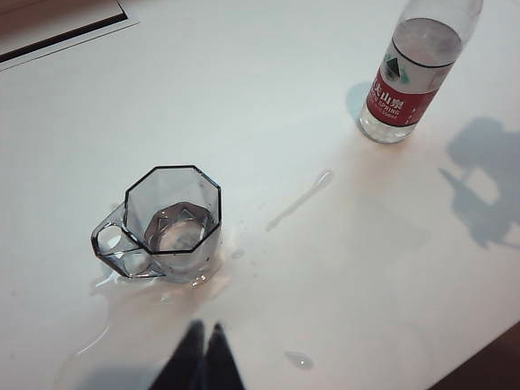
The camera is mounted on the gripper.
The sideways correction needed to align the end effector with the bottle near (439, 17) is 7 in to the right.
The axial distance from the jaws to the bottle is 12 in.
